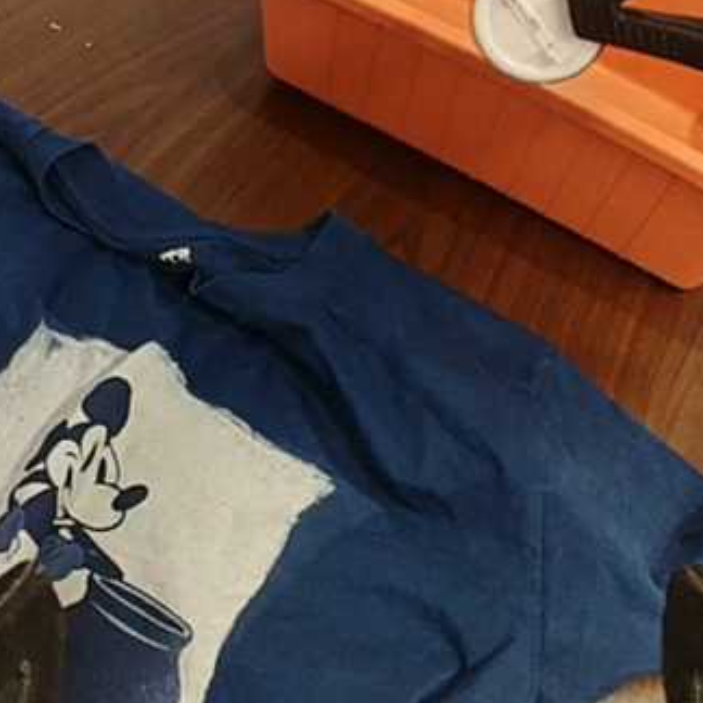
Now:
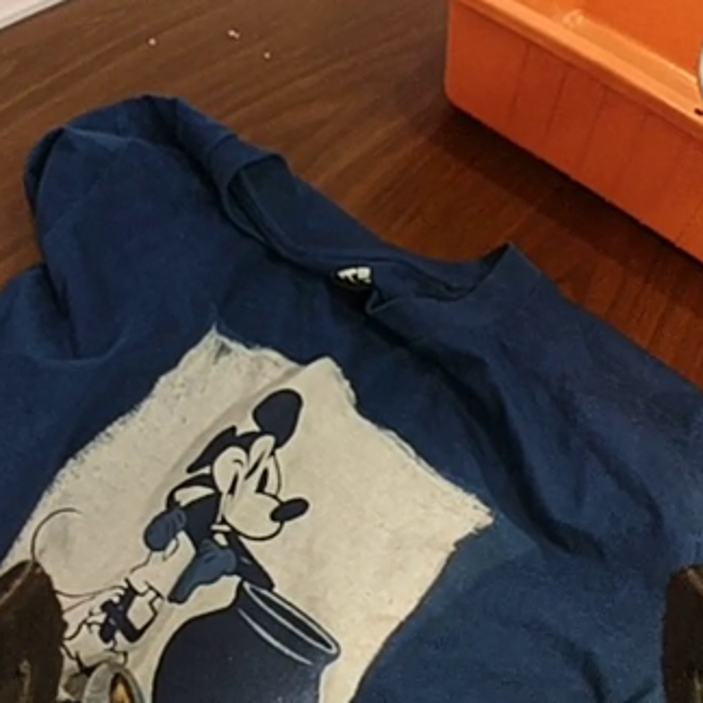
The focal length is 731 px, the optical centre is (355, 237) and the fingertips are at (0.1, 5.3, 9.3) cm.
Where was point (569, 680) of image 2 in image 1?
[427, 640]
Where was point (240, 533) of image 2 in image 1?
[84, 525]
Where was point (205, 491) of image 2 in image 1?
[41, 487]
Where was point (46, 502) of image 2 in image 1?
out of view
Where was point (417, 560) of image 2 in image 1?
[261, 535]
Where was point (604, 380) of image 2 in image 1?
[436, 337]
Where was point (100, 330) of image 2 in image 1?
out of view
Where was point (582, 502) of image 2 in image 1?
[422, 461]
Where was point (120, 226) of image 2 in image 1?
out of view
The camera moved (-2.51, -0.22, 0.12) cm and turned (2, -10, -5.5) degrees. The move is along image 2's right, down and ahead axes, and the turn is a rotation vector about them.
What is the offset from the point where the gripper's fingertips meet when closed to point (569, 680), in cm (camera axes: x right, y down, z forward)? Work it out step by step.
Match in image 1: (427, 640)
Lens distortion: too large to triangulate
Estimated depth: about 22.2 cm
Right of the camera: about 7.7 cm
Down from the camera: about 15.9 cm
Offset = (right, down, depth) - fingertips = (7.7, 15.9, 22.2) - (0.1, 5.3, 9.3) = (7.6, 10.6, 12.9) cm
If I closed now, would that point be between the fingertips? no
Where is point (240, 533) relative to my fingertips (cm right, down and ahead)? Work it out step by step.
Match in image 1: (84, 525)
Lens distortion: too large to triangulate
Estimated depth: about 26.4 cm
Right of the camera: about -4.4 cm
Down from the camera: about 11.4 cm
Offset = (right, down, depth) - fingertips = (-4.4, 11.4, 26.4) - (0.1, 5.3, 9.3) = (-4.5, 6.1, 17.1) cm
If I closed now, would that point be between the fingertips? no
